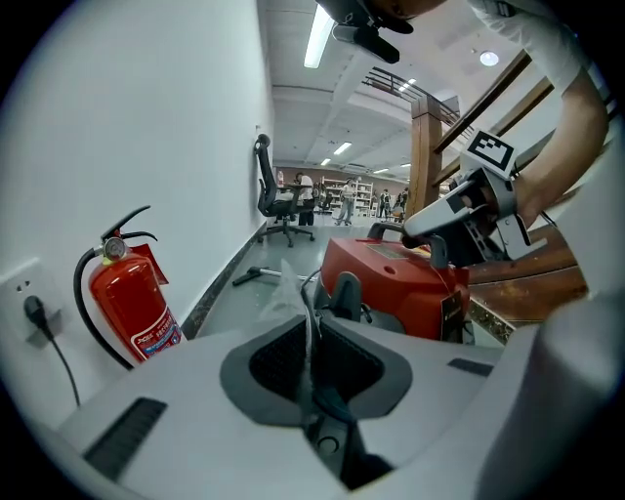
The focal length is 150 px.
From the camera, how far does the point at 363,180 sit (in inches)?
180.95

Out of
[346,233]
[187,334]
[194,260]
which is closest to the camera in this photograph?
[187,334]

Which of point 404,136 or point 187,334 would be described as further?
point 404,136

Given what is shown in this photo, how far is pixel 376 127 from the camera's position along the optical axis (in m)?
2.931

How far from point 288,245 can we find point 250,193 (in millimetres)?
649

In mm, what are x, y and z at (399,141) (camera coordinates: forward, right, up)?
(3274, 2517, 2993)

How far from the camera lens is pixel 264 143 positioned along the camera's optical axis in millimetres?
1247

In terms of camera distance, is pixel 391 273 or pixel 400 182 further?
pixel 400 182

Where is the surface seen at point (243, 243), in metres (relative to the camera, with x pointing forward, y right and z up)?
(1.193, -0.578, 0.022)

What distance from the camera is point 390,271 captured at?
14.0 cm

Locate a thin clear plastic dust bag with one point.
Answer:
(283, 288)

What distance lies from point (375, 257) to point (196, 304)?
25.38 inches

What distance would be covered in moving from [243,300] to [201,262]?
26.9 centimetres

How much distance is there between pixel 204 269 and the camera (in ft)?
1.864

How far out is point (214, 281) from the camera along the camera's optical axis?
634mm

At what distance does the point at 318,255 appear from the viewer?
132.7cm

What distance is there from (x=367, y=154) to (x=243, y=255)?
4.928m

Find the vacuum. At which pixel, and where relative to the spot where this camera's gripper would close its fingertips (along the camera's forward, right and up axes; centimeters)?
(390, 283), offset (1.3, 6.4, 1.9)

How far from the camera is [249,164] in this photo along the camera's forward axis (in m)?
1.236
